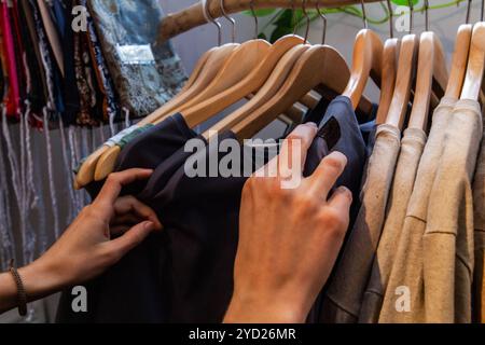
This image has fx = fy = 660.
Q1. depth from camera for the wooden hanger at (x=215, y=87)
A1. 79.4 centimeters

